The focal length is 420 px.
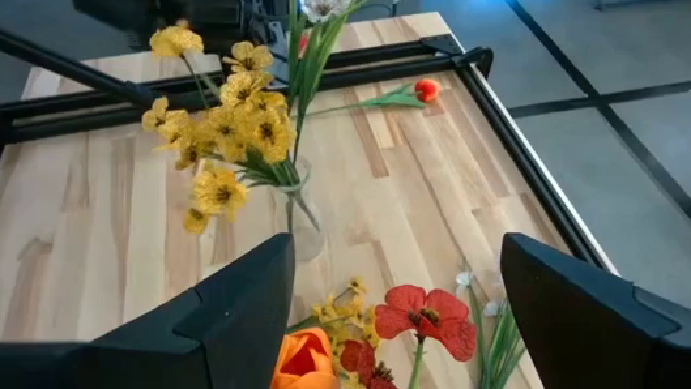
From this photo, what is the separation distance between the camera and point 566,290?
0.077 m

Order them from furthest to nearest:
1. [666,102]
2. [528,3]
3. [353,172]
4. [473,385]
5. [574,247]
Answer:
[528,3] → [666,102] → [353,172] → [574,247] → [473,385]

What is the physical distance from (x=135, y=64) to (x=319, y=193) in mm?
444

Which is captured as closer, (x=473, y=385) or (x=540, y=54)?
(x=473, y=385)

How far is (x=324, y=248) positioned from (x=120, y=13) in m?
0.337

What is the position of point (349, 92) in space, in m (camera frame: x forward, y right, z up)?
(0.712, 0.007, 0.173)

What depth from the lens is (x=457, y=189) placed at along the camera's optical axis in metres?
0.586

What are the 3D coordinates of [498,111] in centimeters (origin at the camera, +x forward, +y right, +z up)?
(66.5, 24.5, 13.3)

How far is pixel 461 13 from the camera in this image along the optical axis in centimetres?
237.0

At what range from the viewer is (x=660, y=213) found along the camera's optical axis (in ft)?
5.044

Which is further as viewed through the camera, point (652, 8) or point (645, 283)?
point (652, 8)

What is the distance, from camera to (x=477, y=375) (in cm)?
44.1

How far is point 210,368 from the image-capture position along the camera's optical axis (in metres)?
0.062

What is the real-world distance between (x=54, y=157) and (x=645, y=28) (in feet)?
9.218

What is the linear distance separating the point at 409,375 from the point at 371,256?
14.5 cm

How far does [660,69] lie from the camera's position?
2038mm

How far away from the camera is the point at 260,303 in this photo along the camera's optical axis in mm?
81

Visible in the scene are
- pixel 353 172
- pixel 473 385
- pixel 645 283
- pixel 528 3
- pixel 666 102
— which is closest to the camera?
pixel 473 385

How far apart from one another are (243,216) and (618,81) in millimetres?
2131

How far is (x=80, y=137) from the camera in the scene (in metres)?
0.666

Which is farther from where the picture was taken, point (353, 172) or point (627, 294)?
point (353, 172)

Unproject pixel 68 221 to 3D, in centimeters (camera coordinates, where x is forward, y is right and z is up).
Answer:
(57.4, -36.3, -3.5)
